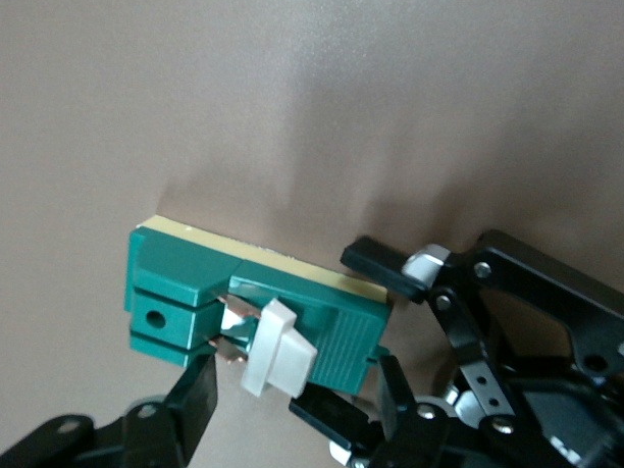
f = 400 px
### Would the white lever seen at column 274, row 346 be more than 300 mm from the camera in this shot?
no

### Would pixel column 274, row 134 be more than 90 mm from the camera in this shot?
yes

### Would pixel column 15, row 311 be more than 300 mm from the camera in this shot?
no

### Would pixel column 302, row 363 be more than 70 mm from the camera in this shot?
yes

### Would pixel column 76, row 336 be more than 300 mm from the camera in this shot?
no

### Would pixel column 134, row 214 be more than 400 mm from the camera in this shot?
no

